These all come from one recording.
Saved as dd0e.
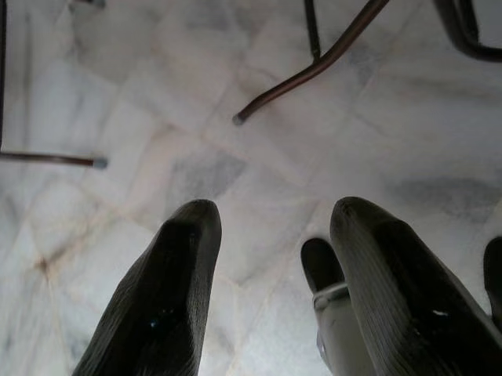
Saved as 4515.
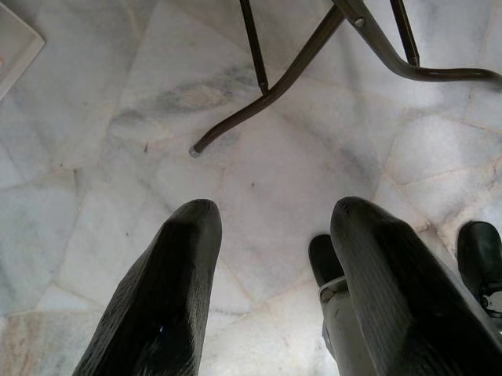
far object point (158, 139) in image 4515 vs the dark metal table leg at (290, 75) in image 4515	Point (158, 139) in image 4515
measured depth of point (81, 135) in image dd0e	0.873 m
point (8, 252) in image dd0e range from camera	0.884 m
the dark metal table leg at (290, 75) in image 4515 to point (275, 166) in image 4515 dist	0.244 m
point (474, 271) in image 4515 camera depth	0.586 m
